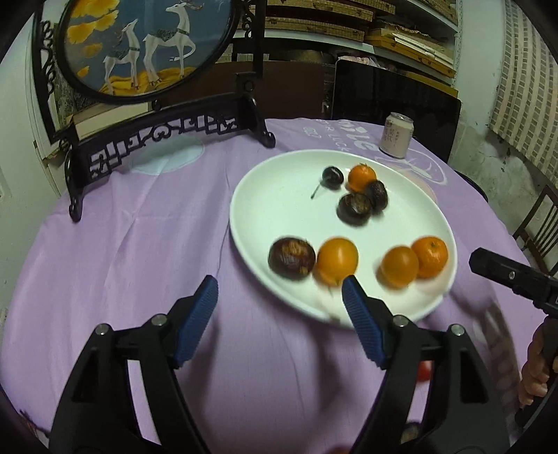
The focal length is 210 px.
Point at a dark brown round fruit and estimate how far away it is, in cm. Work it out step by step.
Pixel: (291, 257)
Opposite edges: (269, 250), (313, 265)
Apparent size = √((313 − 269)² + (265 − 250)²) = 46 px
Real size ≈ 3.8 cm
Depth = focal length × real size / apparent size = 210 × 3.8 / 46 = 17.3 cm
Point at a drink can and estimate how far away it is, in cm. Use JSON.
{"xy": [398, 130], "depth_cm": 36.1}
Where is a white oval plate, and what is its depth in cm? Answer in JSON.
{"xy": [272, 205], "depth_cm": 24.6}
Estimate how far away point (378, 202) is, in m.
0.225
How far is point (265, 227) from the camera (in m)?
0.220
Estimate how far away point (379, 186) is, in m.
0.234
